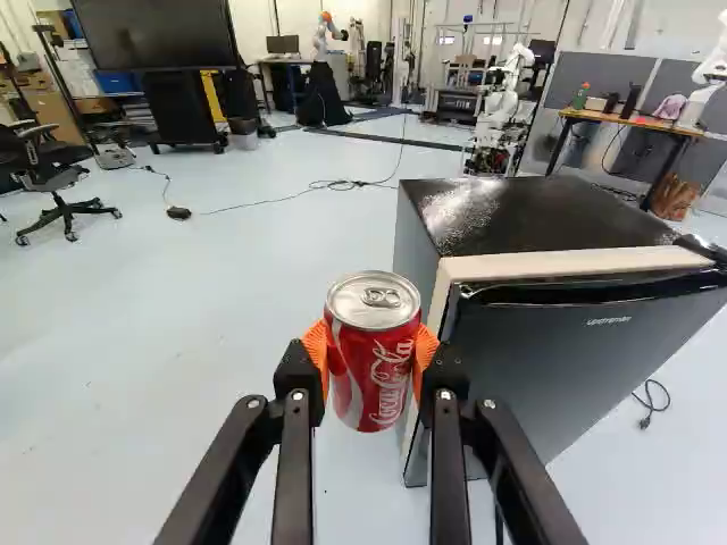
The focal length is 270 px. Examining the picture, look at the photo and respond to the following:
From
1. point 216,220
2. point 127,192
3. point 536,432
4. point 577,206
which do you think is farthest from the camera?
point 127,192

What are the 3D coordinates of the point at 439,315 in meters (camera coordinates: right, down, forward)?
(0.098, 0.047, 0.417)

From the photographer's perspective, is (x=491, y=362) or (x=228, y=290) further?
(x=228, y=290)

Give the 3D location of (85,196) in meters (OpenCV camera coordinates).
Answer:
(-2.799, -0.846, 2.548)

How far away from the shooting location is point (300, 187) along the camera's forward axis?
2.749 meters

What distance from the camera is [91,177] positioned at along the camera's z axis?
294.9 centimetres

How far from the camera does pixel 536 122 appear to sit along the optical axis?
303.0cm

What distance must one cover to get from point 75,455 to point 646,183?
446.8cm

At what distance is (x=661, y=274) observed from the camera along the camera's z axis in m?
0.393

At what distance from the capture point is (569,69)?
2.659 metres

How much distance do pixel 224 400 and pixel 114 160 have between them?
12.493ft

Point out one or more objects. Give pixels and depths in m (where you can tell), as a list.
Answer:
- black fridge (568, 341): 0.426 m
- red can (372, 369)

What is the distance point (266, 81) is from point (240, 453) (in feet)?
26.749

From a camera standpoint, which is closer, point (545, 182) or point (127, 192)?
point (545, 182)

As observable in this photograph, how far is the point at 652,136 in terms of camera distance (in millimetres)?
2515

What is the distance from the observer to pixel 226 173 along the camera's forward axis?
3069mm

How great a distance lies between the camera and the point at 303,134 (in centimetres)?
469.2

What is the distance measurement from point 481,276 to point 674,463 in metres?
1.227
